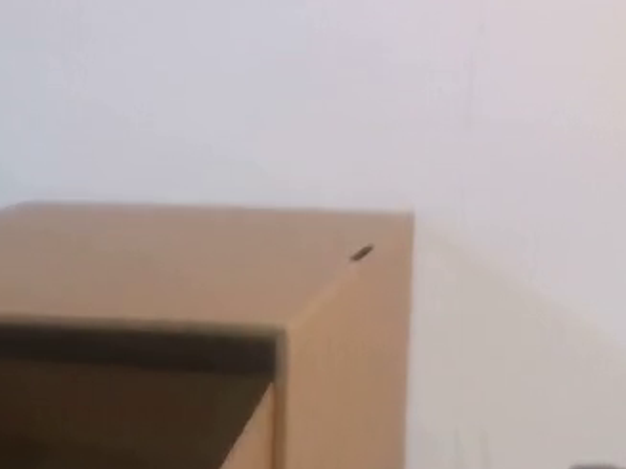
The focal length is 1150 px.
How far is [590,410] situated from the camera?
2.344ft

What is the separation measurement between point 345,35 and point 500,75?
0.310ft

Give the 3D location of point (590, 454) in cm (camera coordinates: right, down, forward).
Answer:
(16.9, 13.5, 72.0)

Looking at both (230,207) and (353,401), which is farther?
(230,207)

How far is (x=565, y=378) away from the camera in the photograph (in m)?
0.714

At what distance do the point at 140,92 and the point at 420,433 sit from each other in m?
0.283

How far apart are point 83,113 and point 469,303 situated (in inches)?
10.96

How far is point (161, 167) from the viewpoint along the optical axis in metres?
0.753

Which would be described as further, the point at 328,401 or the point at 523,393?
the point at 523,393

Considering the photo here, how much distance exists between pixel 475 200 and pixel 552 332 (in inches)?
3.62

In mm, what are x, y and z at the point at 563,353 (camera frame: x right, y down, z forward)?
(150, 72, 712)

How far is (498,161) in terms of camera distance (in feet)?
2.312

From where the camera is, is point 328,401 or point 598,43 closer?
point 328,401

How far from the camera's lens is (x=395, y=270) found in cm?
64.9

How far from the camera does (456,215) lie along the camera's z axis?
0.715 meters

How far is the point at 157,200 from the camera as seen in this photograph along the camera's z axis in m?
0.758

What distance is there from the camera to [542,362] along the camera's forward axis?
0.716 meters

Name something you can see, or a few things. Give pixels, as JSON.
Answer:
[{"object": "cardboard sleeve", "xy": [178, 261]}]
